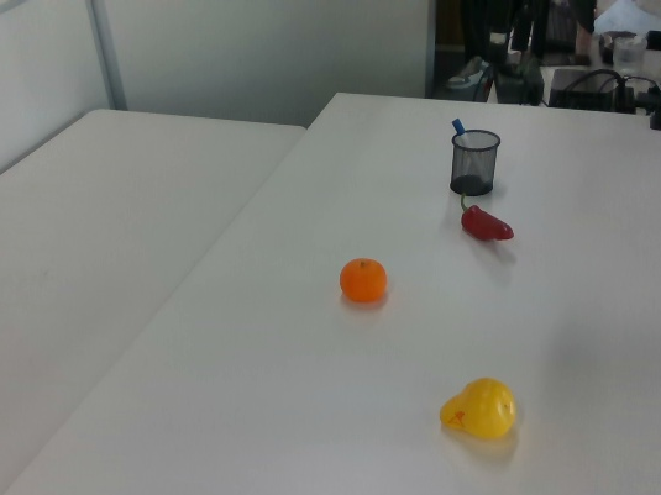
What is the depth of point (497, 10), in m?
0.92
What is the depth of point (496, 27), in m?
0.91
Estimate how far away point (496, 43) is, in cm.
92.8
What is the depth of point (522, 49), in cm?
101.0
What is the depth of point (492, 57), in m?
0.94
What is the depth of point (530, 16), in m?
0.99
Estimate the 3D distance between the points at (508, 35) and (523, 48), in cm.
9.7
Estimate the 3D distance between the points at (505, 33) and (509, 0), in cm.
4.7
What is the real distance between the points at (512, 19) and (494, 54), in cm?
4.5
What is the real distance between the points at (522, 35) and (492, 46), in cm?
9.9
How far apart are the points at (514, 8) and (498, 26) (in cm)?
3.6
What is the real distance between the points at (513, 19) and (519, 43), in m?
0.10
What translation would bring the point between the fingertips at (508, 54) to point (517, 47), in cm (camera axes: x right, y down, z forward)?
2.1, -2.0, 3.2
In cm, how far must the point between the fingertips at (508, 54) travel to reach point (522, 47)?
4.3
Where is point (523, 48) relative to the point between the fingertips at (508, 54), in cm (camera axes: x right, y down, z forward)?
2.8, -1.7, 2.8
